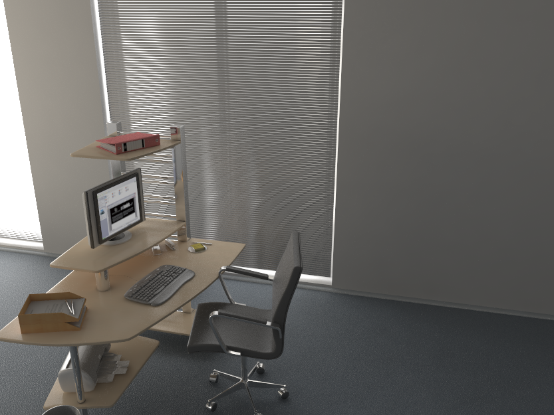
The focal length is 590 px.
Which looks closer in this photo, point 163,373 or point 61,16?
point 163,373

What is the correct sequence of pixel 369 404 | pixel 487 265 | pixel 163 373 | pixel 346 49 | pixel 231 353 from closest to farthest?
pixel 231 353
pixel 369 404
pixel 163 373
pixel 346 49
pixel 487 265

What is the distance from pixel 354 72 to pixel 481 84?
88cm

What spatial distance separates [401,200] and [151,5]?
2.46 meters

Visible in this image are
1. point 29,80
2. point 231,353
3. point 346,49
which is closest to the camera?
point 231,353

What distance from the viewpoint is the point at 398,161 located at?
14.8 ft

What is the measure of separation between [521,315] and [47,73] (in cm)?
434

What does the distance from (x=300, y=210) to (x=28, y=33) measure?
2695mm

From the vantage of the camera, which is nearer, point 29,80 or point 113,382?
point 113,382

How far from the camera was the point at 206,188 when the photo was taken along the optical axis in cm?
505

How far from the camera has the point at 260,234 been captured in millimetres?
5078

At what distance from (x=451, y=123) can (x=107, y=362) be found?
9.44ft

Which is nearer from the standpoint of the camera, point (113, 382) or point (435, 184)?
point (113, 382)

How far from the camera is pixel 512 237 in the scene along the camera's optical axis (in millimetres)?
4496

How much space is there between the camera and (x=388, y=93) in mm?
4337

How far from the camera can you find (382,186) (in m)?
4.59

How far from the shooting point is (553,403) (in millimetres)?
3712

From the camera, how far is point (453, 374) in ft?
13.0

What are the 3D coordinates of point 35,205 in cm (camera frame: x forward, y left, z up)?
(554, 230, 2)

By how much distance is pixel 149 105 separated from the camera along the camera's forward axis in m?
4.90

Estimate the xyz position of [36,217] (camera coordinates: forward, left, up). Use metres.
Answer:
(5.58, 2.31, -0.10)

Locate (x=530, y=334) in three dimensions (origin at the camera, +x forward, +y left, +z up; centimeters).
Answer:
(443, -188, -95)

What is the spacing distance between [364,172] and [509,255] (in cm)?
127
